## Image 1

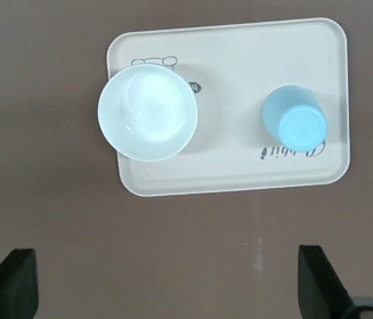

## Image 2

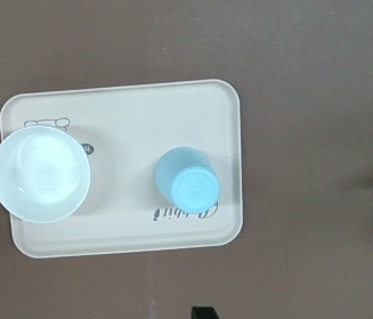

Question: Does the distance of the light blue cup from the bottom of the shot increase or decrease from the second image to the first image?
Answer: increase

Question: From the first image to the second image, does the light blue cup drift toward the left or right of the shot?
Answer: left

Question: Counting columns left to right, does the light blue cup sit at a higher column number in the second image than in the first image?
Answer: no

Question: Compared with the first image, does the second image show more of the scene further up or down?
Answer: up

